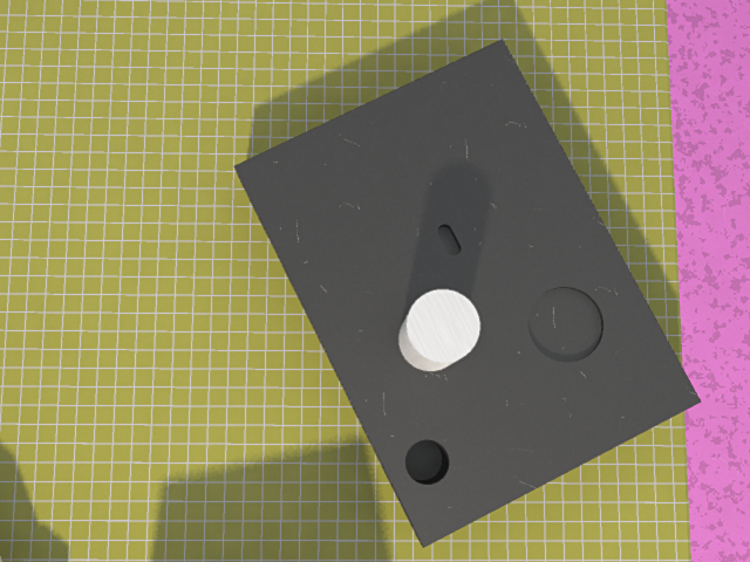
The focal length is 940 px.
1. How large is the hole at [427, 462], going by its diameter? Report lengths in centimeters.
2 cm
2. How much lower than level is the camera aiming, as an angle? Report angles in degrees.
81 deg
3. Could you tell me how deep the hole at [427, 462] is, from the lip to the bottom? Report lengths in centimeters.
3 cm
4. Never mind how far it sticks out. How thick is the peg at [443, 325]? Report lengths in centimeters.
3 cm
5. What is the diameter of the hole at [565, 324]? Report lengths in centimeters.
3 cm
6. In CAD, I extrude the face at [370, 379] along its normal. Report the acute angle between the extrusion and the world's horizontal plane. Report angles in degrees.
90 deg
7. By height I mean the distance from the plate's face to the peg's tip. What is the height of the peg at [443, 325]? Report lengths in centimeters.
6 cm
